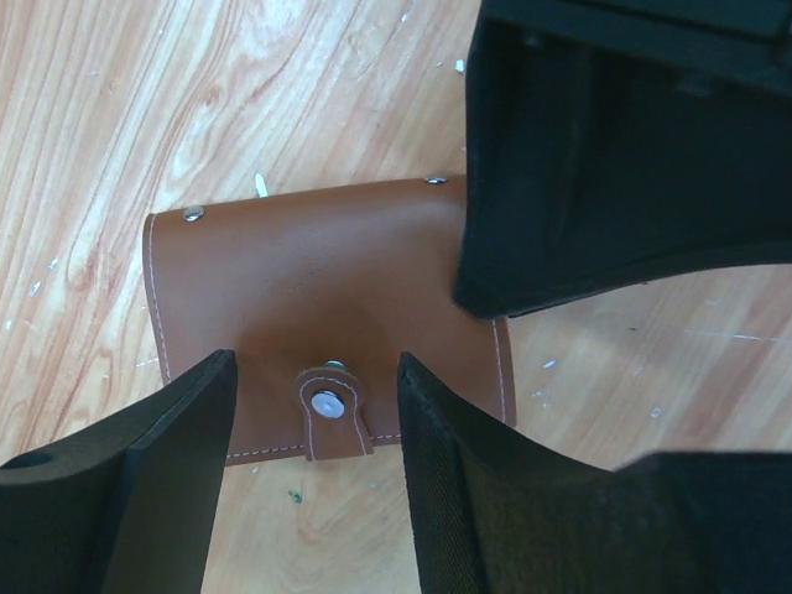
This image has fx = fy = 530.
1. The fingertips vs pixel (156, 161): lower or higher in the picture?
lower
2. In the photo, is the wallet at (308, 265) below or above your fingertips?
above
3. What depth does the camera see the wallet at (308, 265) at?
6.0 inches
